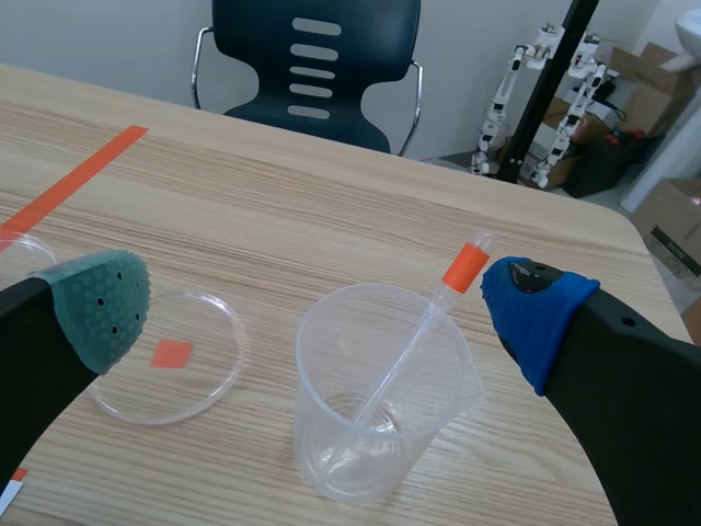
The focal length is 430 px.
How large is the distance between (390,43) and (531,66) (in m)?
0.76

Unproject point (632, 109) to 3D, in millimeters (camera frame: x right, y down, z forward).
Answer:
(1196, -659, 1837)

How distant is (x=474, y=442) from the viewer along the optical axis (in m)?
0.26

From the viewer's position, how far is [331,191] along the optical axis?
416 millimetres

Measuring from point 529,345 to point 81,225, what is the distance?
347 millimetres

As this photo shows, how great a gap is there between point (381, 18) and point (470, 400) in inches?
37.38

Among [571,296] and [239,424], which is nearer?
[571,296]

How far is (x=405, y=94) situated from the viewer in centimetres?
149.3

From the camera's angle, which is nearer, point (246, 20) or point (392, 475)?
point (392, 475)

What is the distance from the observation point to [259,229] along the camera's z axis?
0.36 m

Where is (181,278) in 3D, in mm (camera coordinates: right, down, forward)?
(-127, 13, 310)

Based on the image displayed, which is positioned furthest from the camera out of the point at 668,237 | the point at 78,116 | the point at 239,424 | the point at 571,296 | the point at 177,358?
the point at 668,237

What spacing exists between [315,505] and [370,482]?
0.04 metres

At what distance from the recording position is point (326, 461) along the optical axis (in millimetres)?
192

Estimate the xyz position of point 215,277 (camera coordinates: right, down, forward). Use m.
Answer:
(-0.104, 0.013, 0.316)

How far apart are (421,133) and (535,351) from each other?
5.480 ft

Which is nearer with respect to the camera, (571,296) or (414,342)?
(571,296)

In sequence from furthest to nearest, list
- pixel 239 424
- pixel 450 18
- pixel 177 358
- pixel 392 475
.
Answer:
pixel 450 18 > pixel 177 358 > pixel 239 424 > pixel 392 475

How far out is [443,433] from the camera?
259 mm

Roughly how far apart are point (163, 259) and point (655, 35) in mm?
2319

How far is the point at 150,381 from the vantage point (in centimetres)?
25.0

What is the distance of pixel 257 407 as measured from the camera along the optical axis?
25.2 cm

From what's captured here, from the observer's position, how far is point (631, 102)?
1830 mm
